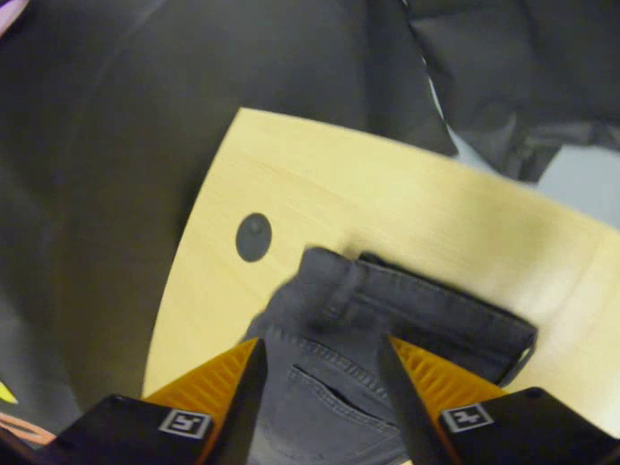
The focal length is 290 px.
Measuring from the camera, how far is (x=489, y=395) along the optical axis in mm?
73

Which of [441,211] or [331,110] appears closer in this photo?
[441,211]

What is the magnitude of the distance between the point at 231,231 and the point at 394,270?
0.195 metres

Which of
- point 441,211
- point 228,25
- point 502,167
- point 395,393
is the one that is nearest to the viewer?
point 395,393

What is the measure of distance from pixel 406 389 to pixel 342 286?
107 millimetres

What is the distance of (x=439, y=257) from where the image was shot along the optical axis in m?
0.174

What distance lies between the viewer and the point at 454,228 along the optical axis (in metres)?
0.170

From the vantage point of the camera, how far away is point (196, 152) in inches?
13.91

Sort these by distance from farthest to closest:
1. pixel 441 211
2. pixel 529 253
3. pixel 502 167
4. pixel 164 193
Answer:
pixel 502 167 → pixel 164 193 → pixel 441 211 → pixel 529 253

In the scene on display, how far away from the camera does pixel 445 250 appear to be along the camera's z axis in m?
0.172

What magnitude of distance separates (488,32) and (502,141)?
419 mm

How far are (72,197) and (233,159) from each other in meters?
0.210

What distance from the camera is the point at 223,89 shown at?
0.323 metres

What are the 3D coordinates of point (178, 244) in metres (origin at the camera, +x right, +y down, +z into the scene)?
(-0.196, 0.020, 0.399)

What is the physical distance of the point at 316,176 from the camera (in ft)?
0.829

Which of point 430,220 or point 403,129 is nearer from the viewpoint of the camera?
point 430,220

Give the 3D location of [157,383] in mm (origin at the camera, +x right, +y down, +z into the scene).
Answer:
(-281, 315, 406)

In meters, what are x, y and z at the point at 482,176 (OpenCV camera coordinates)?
(0.113, -0.042, 0.162)

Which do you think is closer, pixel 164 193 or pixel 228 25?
pixel 228 25

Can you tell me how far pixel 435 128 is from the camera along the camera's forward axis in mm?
705

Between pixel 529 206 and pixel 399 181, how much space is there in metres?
0.097

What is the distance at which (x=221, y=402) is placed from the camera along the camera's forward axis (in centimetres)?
8.2

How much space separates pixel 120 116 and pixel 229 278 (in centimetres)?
24.7
